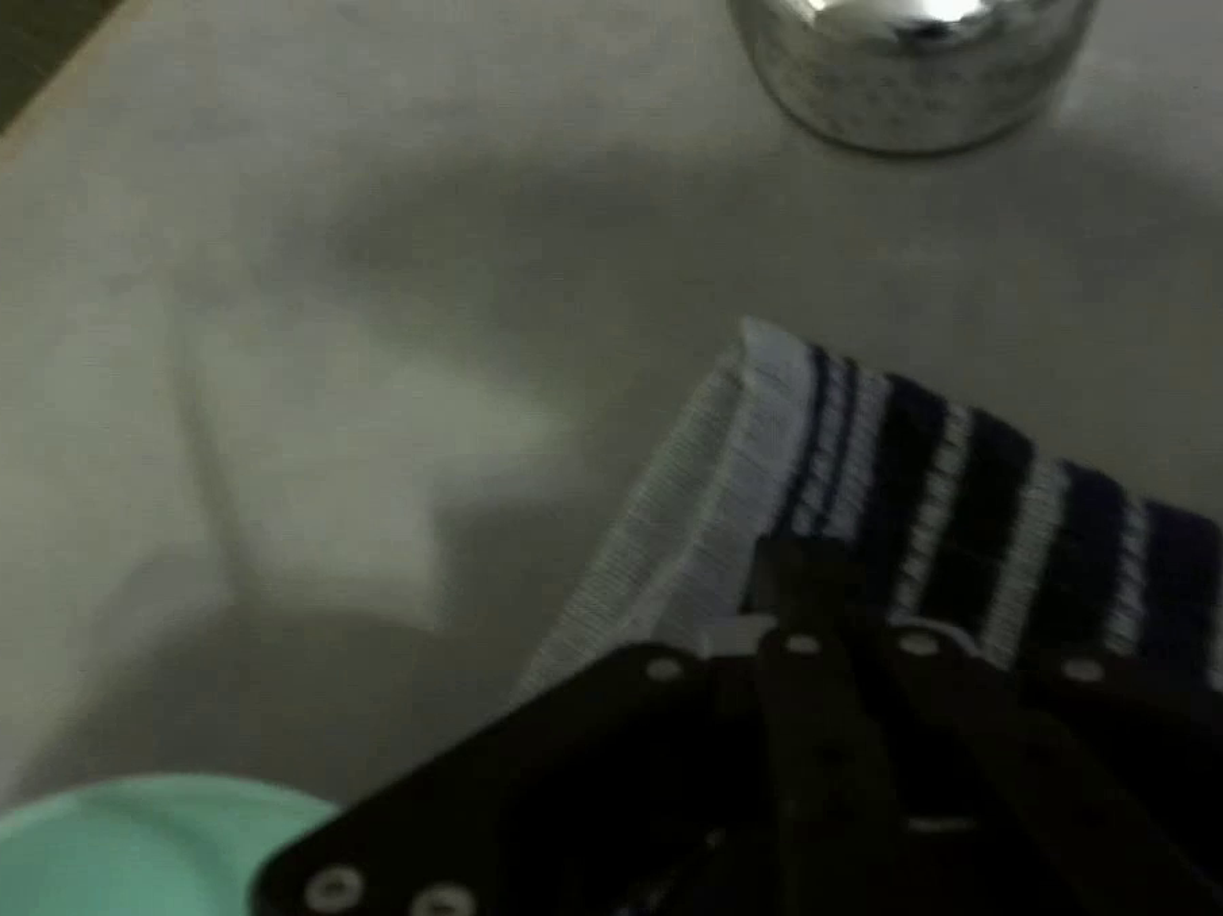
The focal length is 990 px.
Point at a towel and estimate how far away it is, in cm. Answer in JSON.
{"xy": [1116, 573], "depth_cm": 19.1}
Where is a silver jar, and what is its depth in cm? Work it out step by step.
Location: (926, 81)
Endpoints: (758, 79), (1061, 79)
Span in pixels = 1061 - 758 = 303 px
Real span ≈ 7.2 cm
Depth = focal length · real span / span in pixels = 990 · 7.2 / 303 = 23.5 cm
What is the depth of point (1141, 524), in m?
0.195
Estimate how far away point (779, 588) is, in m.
0.149
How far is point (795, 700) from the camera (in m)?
0.110
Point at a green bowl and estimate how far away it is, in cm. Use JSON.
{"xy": [115, 880], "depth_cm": 18.6}
